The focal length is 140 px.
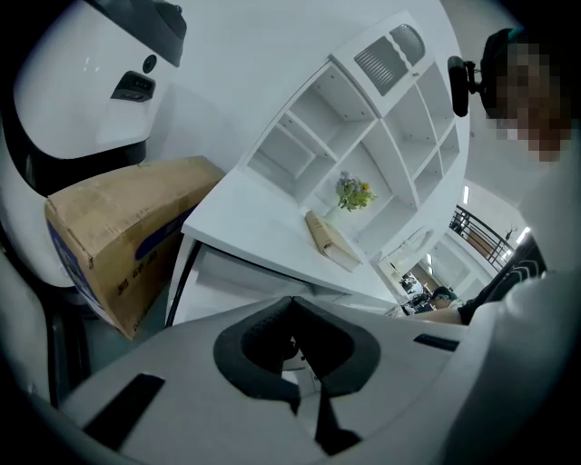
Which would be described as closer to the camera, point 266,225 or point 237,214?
point 237,214

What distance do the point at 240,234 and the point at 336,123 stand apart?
0.778 metres

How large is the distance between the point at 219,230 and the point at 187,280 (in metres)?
0.124

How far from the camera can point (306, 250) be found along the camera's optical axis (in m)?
0.322

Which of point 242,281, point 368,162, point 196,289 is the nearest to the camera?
point 196,289

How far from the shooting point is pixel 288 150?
65.8 cm

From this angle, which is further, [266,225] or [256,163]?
[256,163]

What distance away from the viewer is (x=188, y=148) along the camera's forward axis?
0.537 m

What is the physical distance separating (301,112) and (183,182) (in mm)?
617

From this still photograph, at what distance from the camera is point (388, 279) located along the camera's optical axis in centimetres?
131.0

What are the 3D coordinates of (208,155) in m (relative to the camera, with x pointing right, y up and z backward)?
(-0.420, 0.383, -0.579)

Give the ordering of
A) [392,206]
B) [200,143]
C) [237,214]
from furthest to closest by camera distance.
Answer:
1. [392,206]
2. [200,143]
3. [237,214]

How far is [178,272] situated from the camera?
0.196 meters

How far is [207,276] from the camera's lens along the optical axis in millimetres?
306

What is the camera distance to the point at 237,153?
0.604 m

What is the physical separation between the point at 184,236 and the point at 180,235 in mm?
308

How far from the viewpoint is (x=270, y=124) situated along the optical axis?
15.33 inches

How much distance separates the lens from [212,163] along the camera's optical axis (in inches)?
23.60

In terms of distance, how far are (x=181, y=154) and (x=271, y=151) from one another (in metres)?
0.481

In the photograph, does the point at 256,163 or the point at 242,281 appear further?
the point at 256,163

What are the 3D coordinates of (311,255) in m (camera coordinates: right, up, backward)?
(0.048, -0.058, -0.320)

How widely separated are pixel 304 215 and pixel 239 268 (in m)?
0.343

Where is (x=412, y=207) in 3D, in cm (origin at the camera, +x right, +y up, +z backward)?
(90.7, 17.9, -82.4)
